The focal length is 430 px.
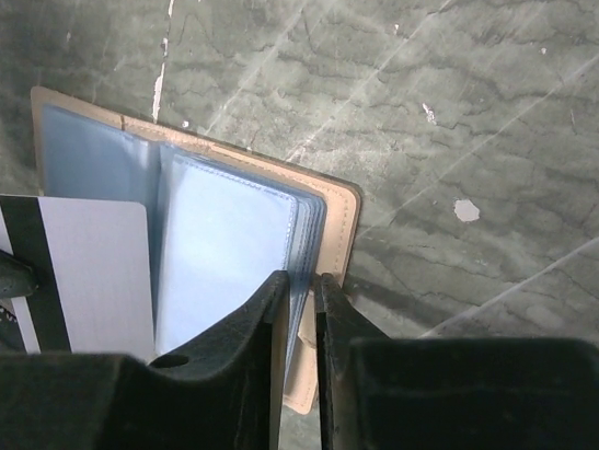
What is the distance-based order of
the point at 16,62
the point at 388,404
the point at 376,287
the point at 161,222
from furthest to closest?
the point at 16,62
the point at 161,222
the point at 376,287
the point at 388,404

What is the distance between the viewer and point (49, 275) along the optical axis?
0.173m

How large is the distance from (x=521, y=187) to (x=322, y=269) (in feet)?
0.230

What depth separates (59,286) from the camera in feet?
0.577

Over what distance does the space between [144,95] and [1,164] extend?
122 millimetres

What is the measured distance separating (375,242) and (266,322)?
5.7 centimetres

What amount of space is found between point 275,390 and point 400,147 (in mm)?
76

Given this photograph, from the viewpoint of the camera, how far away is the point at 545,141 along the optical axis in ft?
0.351

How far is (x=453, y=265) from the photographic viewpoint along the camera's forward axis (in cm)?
13.2

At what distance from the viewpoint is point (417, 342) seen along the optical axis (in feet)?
0.112

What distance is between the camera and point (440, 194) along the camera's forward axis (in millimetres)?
126

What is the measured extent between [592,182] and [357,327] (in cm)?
7.2

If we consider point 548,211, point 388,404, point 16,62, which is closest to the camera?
point 388,404

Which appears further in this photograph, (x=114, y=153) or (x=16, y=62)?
(x=16, y=62)

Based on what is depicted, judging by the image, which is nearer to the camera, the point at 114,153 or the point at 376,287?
the point at 376,287

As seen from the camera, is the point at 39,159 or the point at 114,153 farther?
the point at 39,159

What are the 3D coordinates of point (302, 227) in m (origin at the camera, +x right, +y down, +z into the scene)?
(0.001, 0.001, 0.143)

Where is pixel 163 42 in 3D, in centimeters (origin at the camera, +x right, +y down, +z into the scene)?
(-4.8, -6.4, 15.4)

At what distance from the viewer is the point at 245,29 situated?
136mm

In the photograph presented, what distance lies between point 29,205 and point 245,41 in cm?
9.6

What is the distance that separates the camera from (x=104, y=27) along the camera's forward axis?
0.164m

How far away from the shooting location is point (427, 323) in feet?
0.474

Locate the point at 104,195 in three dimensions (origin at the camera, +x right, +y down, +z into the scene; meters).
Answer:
(-0.083, -0.013, 0.187)
